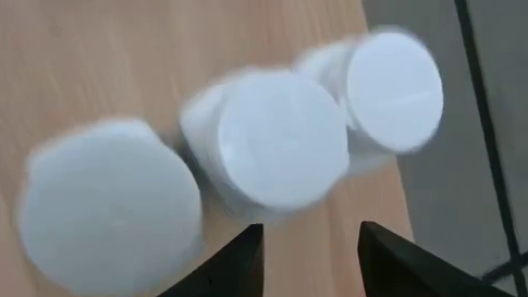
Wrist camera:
finger alignment to the white bottle seen at (376, 69) - 20 mm right, 49 mm up
fingertip offset to the white cap seen at (110, 208) - 48 mm left, 22 mm up, 25 mm back
TCP to the white bottle seen at (376, 69) along tool axis - 19 mm
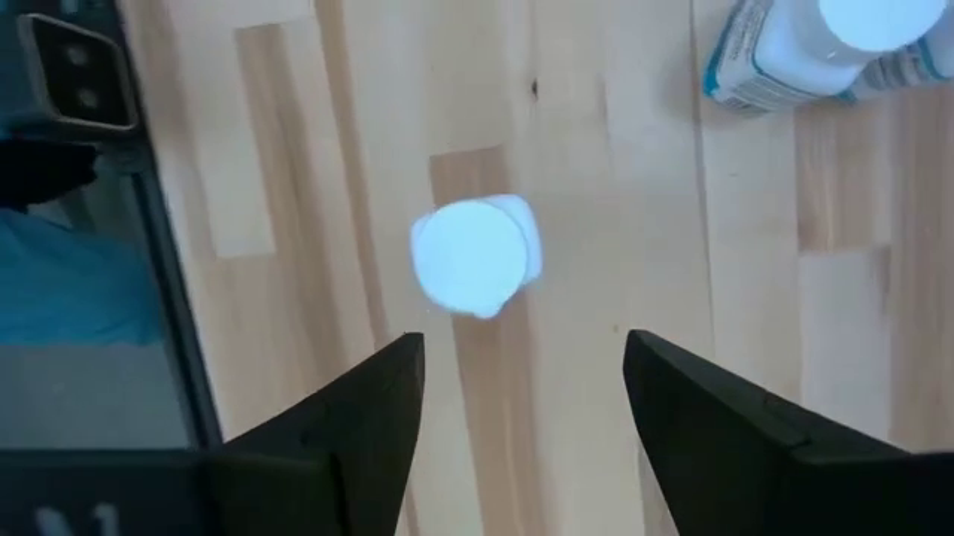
finger alignment to the white bottle seen at (796, 49) - 95 mm right, 69 mm up
fingertip offset to the white cap seen at (853, 30) - 102 mm right, 73 mm up, 67 mm forward
TCP to the white bottle seen at (796, 49) along tool axis - 83 mm
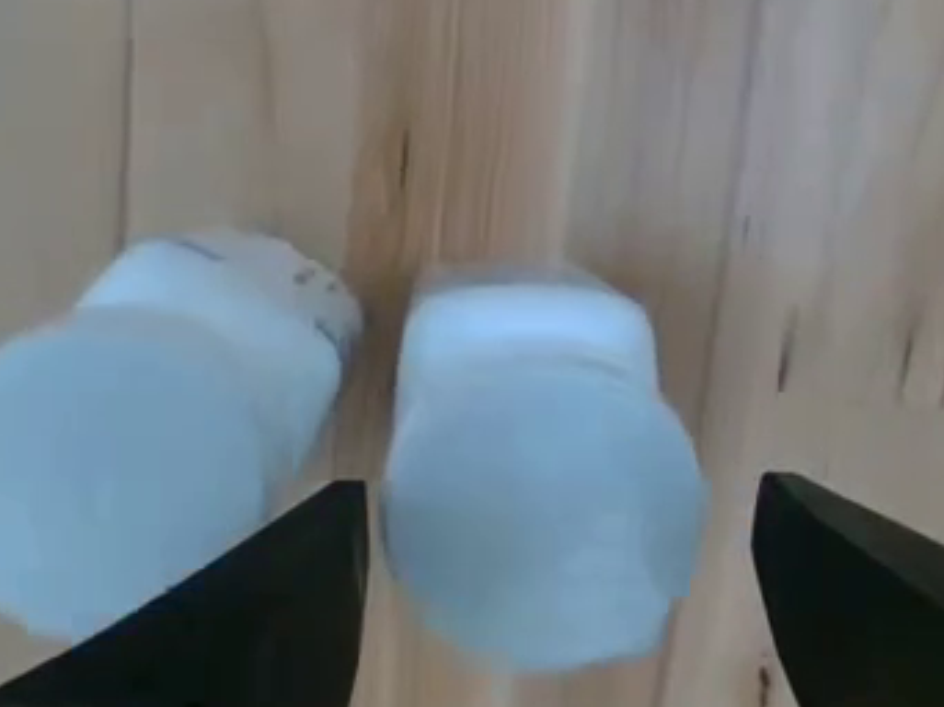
finger alignment to the white bottle seen at (545, 492) - 3 mm left, 5 mm up
